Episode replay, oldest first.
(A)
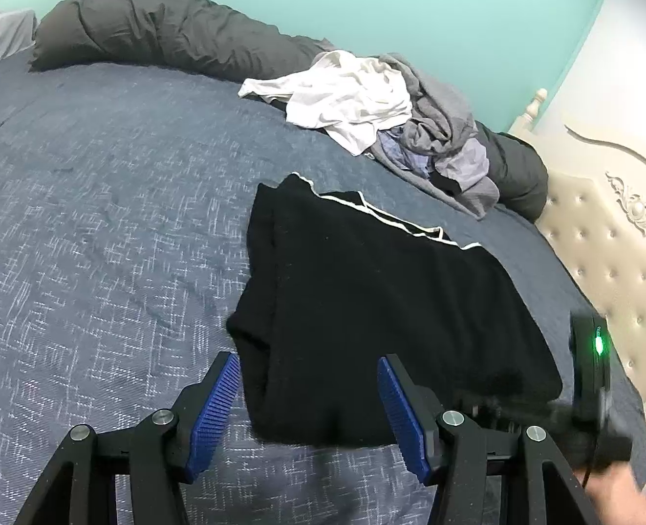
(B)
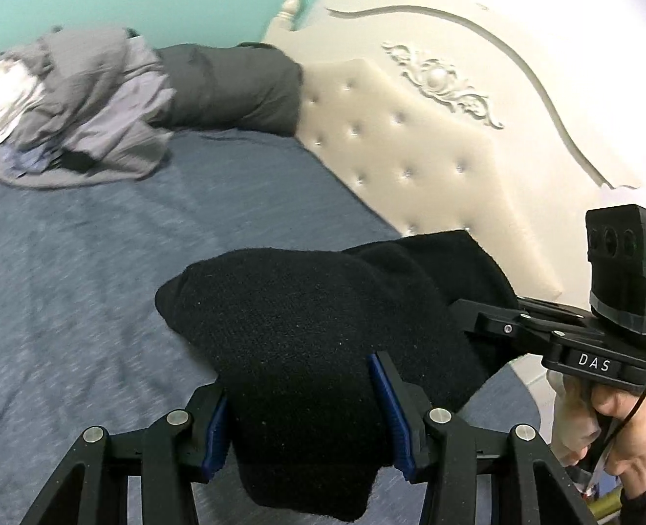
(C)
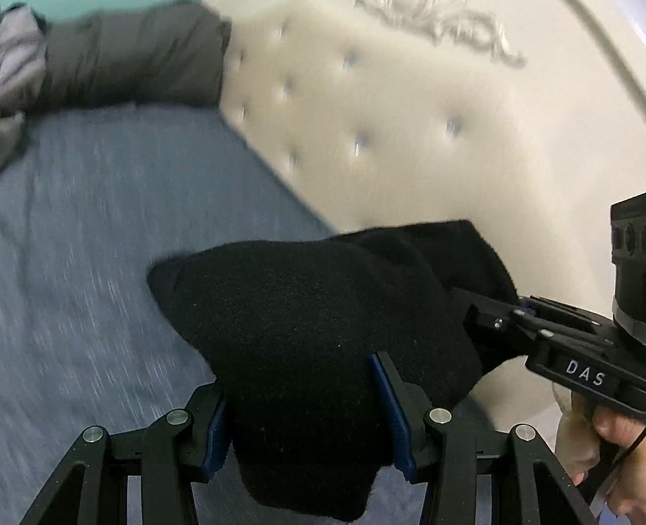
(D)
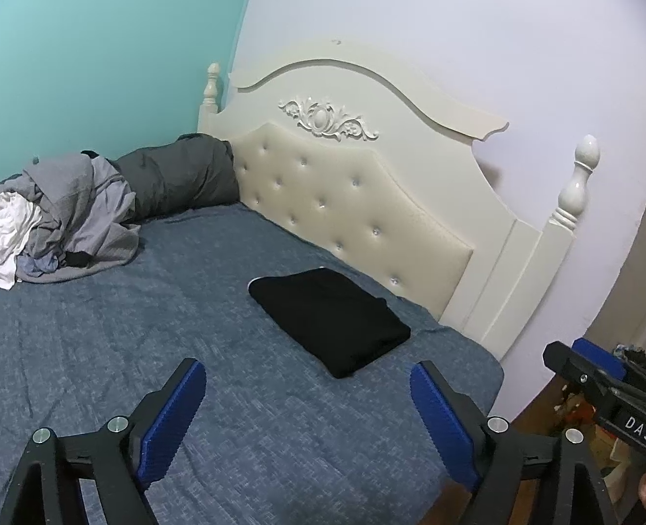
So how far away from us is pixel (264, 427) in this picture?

422 mm

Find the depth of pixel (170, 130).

1156 mm

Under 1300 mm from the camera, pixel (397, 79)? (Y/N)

Y

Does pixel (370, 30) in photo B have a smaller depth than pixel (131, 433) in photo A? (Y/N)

N

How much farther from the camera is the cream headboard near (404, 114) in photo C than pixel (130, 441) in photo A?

292 mm

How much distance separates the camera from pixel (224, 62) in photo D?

1159 mm

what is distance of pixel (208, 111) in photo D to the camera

1193 mm

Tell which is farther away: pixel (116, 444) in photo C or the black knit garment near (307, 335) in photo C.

the black knit garment near (307, 335) in photo C

